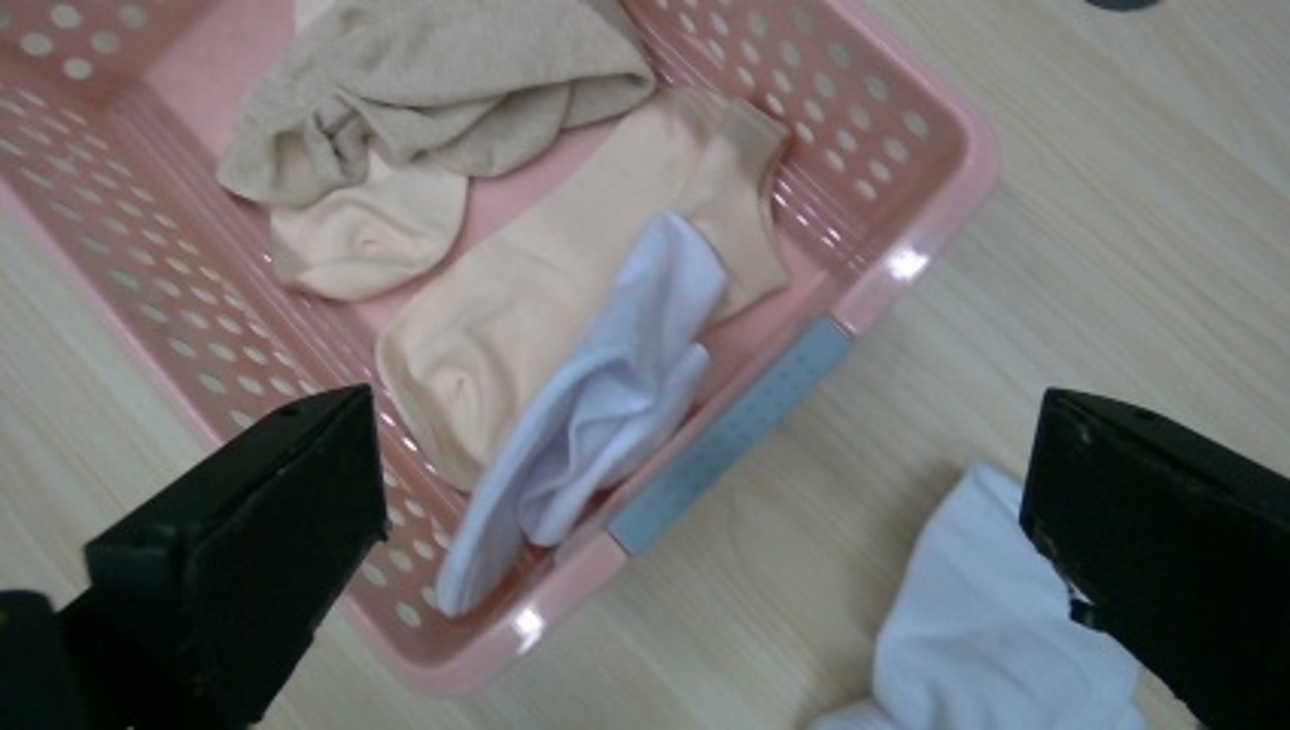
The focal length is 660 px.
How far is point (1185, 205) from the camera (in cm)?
24.6
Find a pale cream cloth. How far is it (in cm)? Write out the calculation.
Pixel: (485, 330)
Edges: (397, 400), (781, 149)
Span in the image = √((781 - 397)² + (400 - 149)²) = 459 px
Physical span ≈ 17.0 cm
Depth = focal length · physical span / span in the image = 660 · 17.0 / 459 = 24.4 cm
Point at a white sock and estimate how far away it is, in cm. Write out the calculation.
Pixel: (603, 418)
Edges: (483, 597), (710, 251)
Span in the image = √((710 - 483)² + (597 - 251)²) = 414 px
Physical span ≈ 13.7 cm
Depth = focal length · physical span / span in the image = 660 · 13.7 / 414 = 21.8 cm
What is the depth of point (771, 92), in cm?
23.3
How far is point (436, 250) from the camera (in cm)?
25.4
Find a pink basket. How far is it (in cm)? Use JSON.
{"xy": [126, 77], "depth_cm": 27.8}
